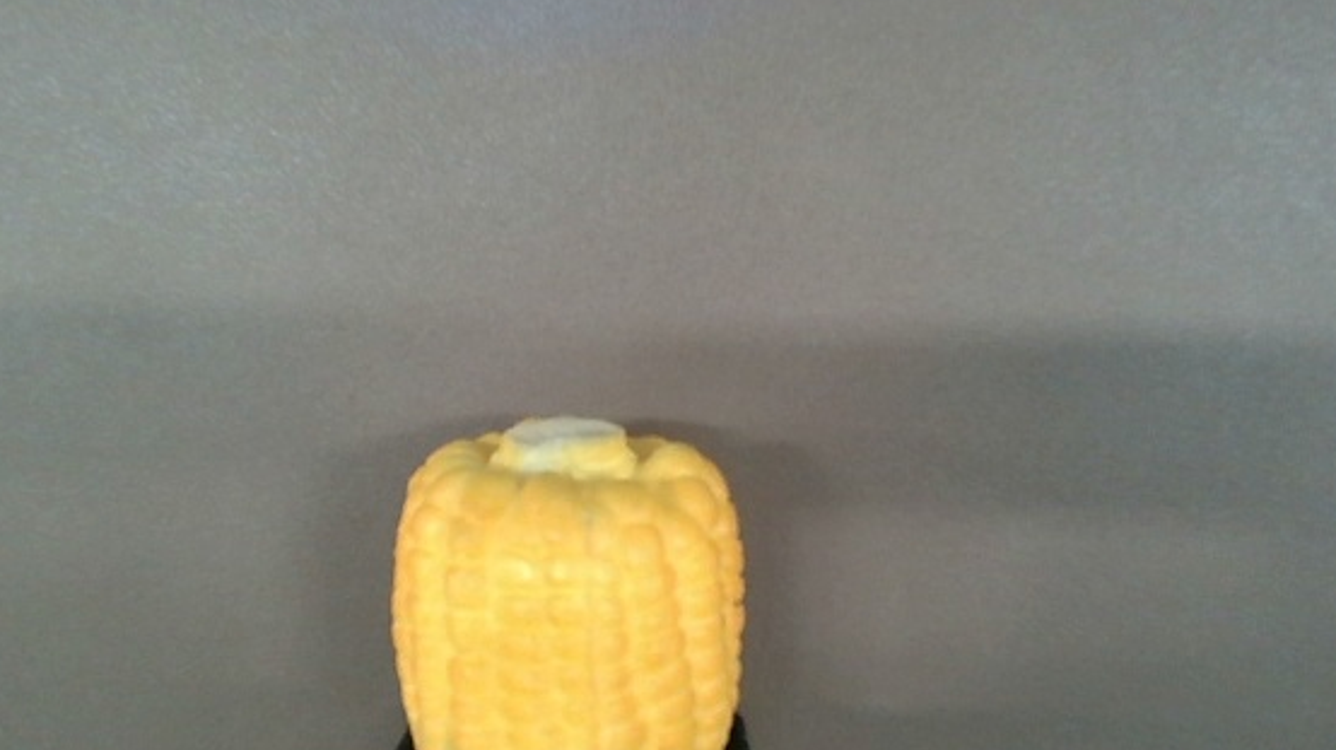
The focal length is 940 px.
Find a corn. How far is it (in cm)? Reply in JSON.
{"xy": [567, 579], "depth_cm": 12.0}
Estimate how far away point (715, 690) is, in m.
0.129
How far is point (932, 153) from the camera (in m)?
0.146
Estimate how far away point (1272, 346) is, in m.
0.149
